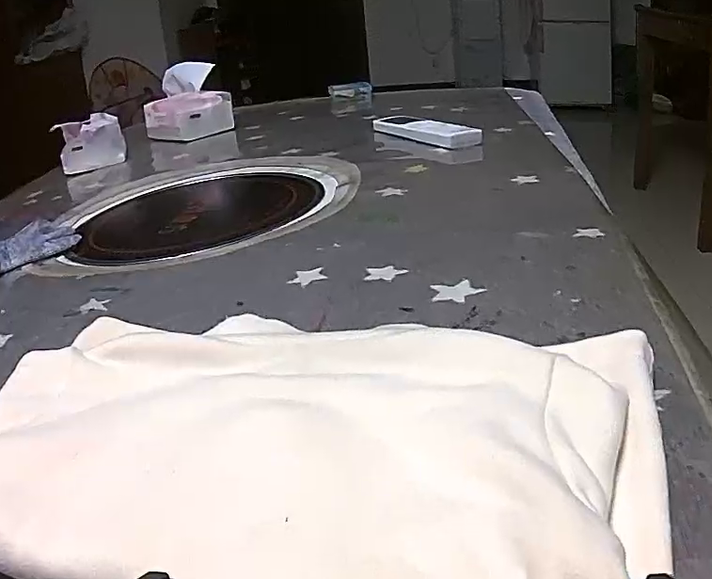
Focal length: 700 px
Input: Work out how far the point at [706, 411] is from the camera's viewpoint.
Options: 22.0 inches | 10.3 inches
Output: 10.3 inches
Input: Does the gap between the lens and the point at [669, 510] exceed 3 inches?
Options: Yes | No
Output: Yes
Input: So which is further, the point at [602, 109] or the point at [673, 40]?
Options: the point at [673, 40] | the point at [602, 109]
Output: the point at [602, 109]
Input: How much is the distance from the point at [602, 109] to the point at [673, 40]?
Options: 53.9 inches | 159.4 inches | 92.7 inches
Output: 92.7 inches
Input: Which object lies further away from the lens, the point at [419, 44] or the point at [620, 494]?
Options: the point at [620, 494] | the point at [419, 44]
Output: the point at [419, 44]
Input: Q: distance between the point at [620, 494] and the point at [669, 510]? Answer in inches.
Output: 0.7 inches
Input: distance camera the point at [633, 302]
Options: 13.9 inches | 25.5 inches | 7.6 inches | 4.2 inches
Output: 13.9 inches
